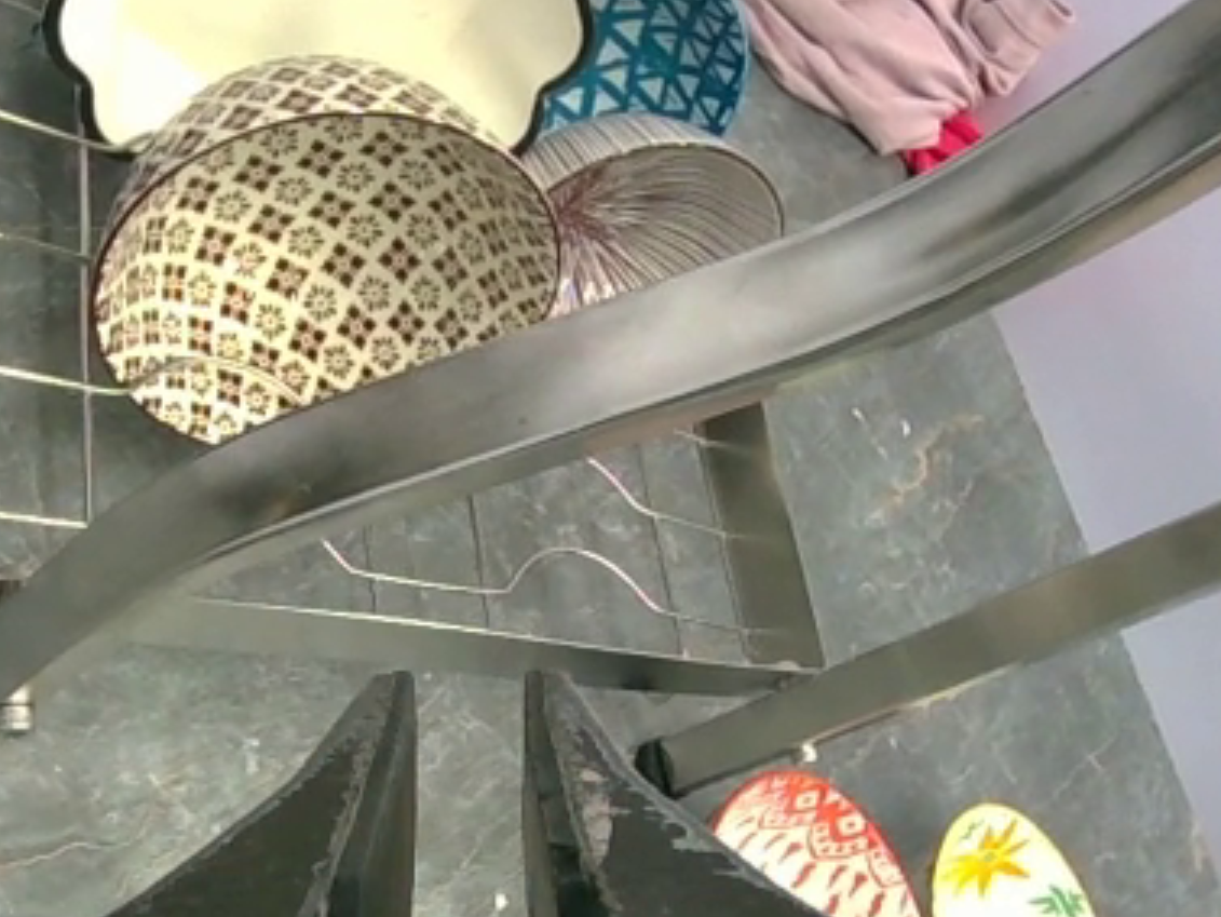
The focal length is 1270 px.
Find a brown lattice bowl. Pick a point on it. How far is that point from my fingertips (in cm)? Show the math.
Where the fingertips would meet: at (463, 699), depth ~ 14.9 cm
Brown lattice bowl: at (325, 231), depth ~ 30.6 cm
Forward = object depth - fingertip depth = 30.6 - 14.9 = 15.7 cm
Right of the fingertips ~ -3.6 cm
Down from the fingertips ~ -9.3 cm
Total distance = sqrt(forward**2 + right**2 + down**2) = sqrt(15.7**2 + (-3.6)**2 + (-9.3)**2) = 18.6 cm
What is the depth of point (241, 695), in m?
0.36
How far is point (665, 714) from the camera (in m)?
0.47
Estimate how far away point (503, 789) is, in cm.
40.8
